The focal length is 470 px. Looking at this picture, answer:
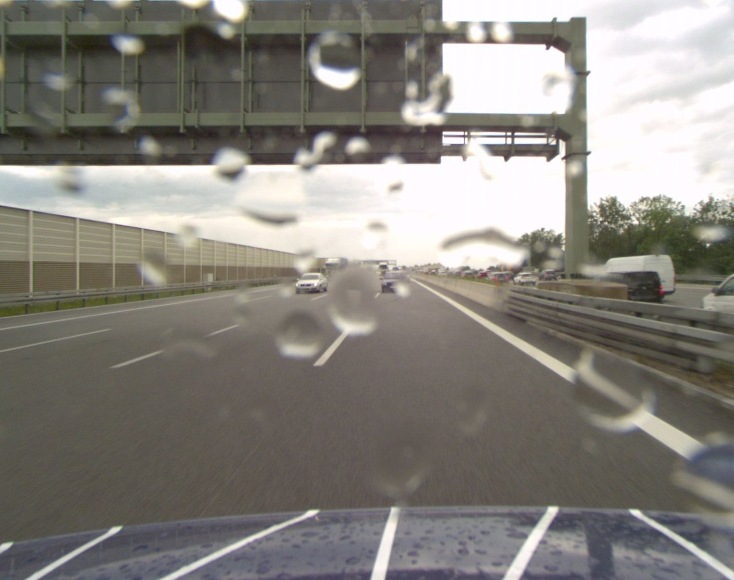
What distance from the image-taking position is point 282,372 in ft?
25.8

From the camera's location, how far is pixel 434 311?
17.4m

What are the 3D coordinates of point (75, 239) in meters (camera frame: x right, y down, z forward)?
(-19.44, -3.45, 32.68)

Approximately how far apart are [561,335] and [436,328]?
3.81 metres

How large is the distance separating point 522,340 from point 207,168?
43.0 feet

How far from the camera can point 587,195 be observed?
14315 mm

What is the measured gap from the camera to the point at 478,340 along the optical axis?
10.4 metres

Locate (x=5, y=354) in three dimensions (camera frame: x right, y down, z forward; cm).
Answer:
(-801, 142, 1106)

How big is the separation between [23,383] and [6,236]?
24.5 metres

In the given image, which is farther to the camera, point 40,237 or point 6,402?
point 40,237

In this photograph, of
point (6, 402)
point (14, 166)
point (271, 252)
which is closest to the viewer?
point (6, 402)

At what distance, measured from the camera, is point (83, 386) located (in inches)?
294

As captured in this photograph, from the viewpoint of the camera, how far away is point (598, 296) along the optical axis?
12453mm

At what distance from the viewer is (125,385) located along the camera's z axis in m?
7.36

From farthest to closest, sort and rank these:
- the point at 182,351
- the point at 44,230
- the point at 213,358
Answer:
the point at 44,230
the point at 182,351
the point at 213,358

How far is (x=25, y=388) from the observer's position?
25.0 feet

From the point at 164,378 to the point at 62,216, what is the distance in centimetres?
2943

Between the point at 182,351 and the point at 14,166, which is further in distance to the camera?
the point at 14,166

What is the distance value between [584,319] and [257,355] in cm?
636

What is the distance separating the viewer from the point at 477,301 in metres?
19.9

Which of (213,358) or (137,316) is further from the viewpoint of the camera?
(137,316)

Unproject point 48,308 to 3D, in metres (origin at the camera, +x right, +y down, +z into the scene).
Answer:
(-16.26, 0.92, 25.24)

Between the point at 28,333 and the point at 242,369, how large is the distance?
1053 centimetres
